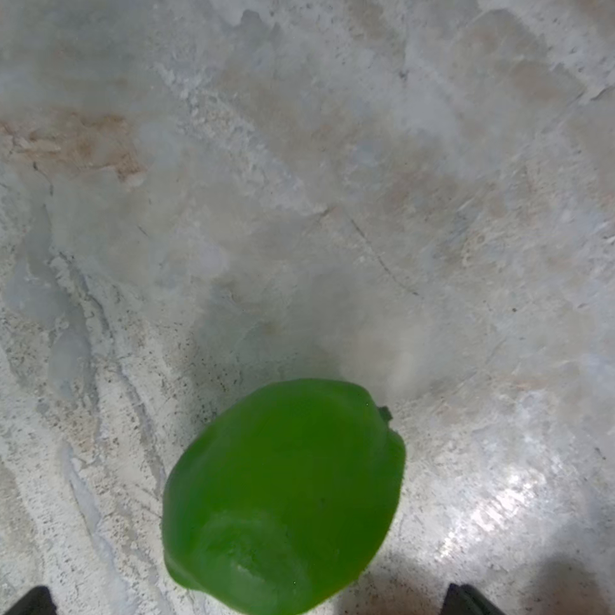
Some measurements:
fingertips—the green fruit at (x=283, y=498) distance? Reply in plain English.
Straight-line range from the fingertips to the green fruit at (x=283, y=498): 2.5 cm.

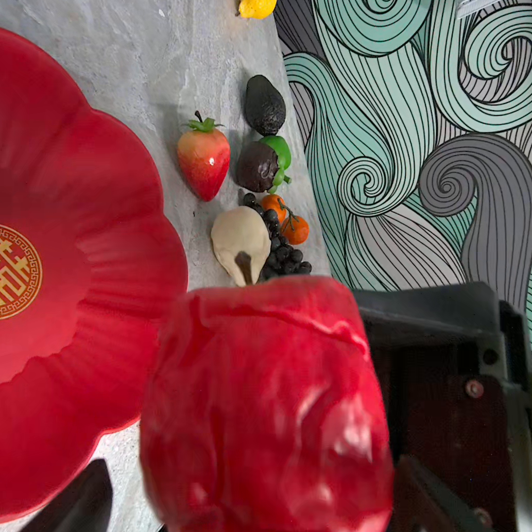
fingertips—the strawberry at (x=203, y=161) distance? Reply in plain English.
Straight-line range from the fingertips to the strawberry at (x=203, y=161): 31.5 cm.

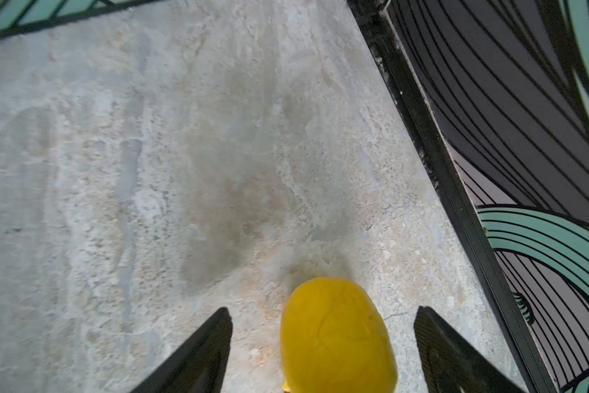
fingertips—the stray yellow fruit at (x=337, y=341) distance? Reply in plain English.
Straight-line range from the fingertips to the stray yellow fruit at (x=337, y=341): 1.3 cm.

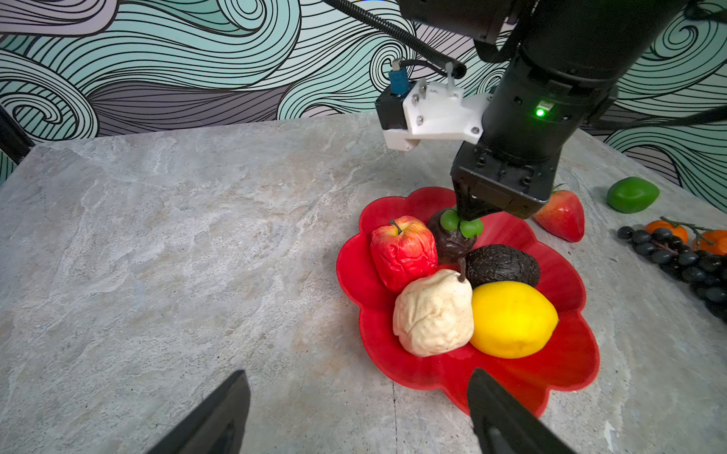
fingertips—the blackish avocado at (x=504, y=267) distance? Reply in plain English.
Straight-line range from the fingertips to the blackish avocado at (x=504, y=267): 23.4 cm.

